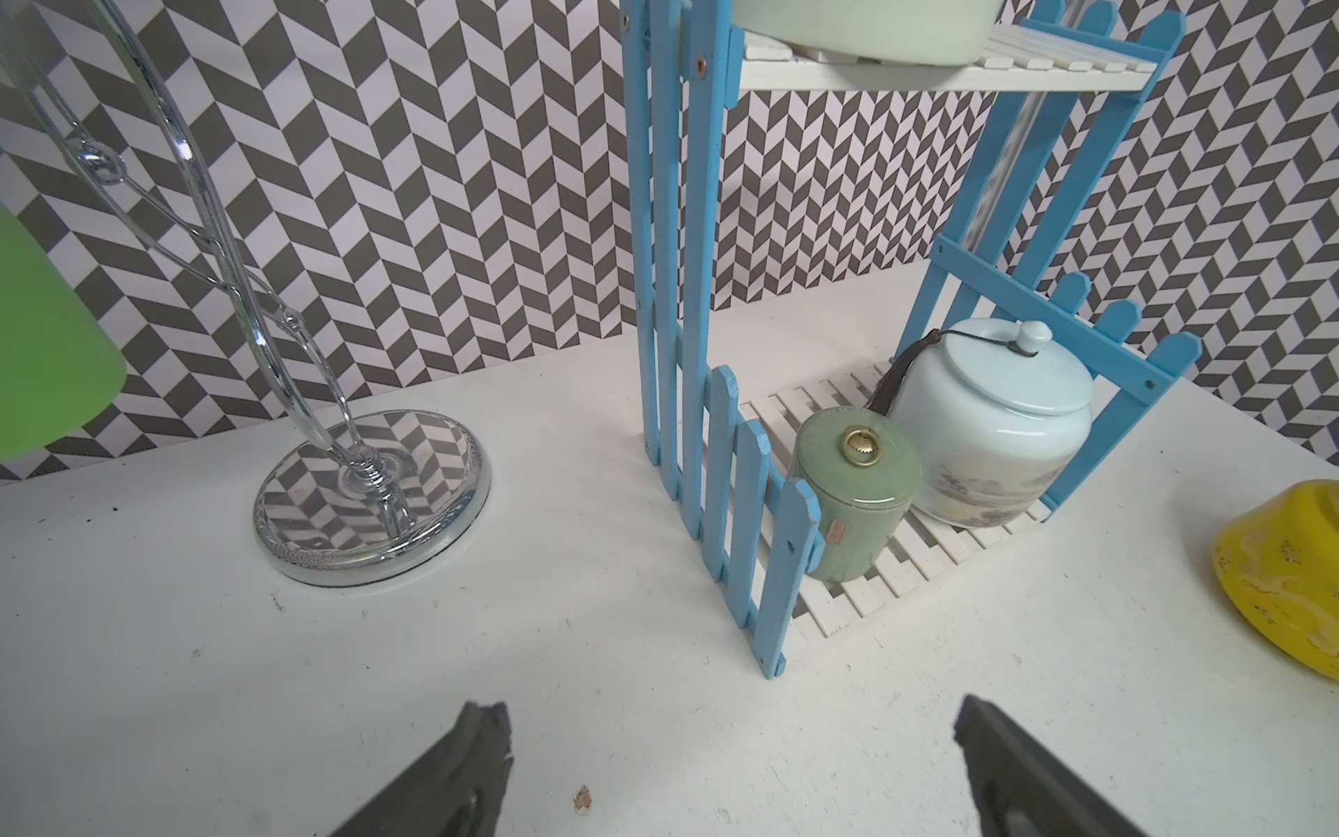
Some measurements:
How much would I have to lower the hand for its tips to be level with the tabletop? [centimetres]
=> The tips are 20.3 centimeters up.
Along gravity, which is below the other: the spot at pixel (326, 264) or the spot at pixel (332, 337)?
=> It's the spot at pixel (332, 337).
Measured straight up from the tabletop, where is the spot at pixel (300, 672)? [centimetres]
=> Its height is 0.0 centimeters.
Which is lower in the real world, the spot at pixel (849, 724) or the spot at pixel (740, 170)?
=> It's the spot at pixel (849, 724).
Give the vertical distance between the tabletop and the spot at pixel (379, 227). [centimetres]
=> It's 13.0 centimeters up.
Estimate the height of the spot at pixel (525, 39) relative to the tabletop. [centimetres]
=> Its height is 23.7 centimeters.
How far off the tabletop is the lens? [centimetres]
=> It's 30.6 centimeters up.
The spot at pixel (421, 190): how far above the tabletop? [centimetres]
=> Its height is 15.1 centimeters.
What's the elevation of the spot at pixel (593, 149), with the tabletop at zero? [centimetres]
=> Its height is 16.8 centimeters.
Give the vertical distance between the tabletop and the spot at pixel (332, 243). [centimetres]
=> It's 12.4 centimeters up.
